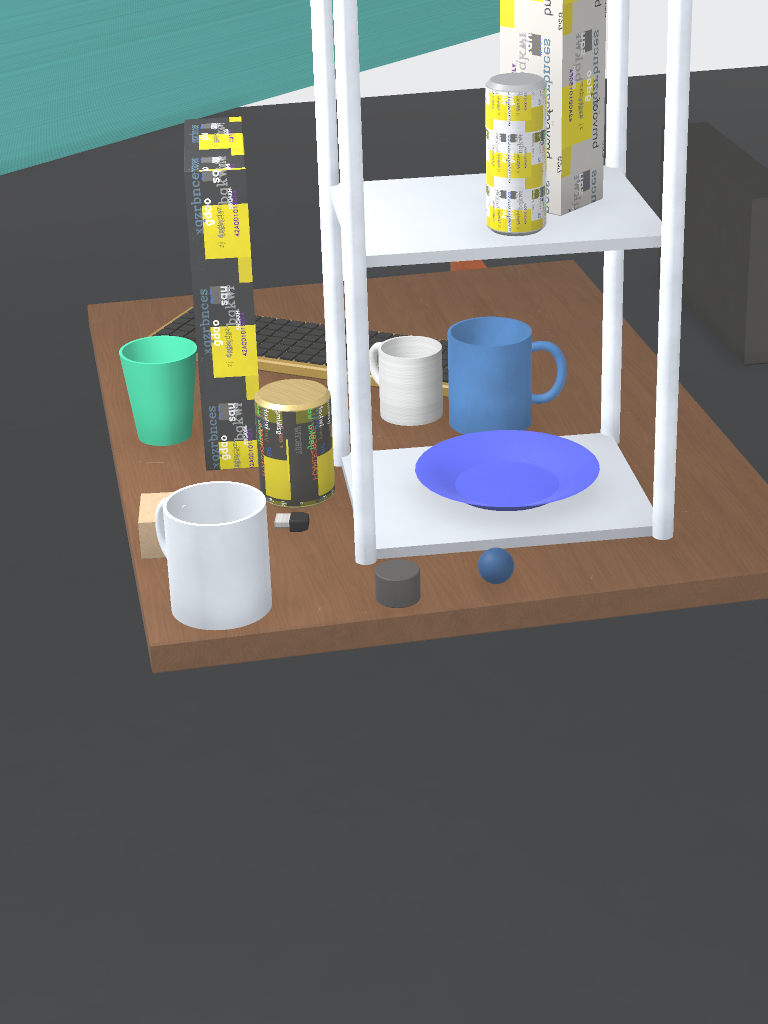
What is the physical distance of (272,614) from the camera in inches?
70.77

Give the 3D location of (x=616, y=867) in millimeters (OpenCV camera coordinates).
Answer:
(314, 481, 2758)

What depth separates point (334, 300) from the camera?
78.59 inches

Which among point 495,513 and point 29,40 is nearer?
point 495,513

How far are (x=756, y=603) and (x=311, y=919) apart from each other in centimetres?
109.7

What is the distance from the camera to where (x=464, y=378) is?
2109 mm

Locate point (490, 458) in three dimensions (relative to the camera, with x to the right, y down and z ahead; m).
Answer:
(0.107, -0.054, 2.041)

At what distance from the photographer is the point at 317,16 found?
187.6 centimetres

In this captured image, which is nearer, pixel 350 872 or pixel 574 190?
pixel 574 190

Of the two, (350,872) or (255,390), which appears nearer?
(255,390)

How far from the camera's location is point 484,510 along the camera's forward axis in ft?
6.39

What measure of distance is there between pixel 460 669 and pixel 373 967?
29.53 inches

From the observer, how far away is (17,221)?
17.785 feet

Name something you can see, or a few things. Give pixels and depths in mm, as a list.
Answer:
- mug [216,555]: 1743 mm

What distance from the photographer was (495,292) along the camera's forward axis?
2.53 m

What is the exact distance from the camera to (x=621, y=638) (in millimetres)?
3318

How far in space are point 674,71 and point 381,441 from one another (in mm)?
566

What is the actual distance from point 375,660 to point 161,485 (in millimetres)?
1277
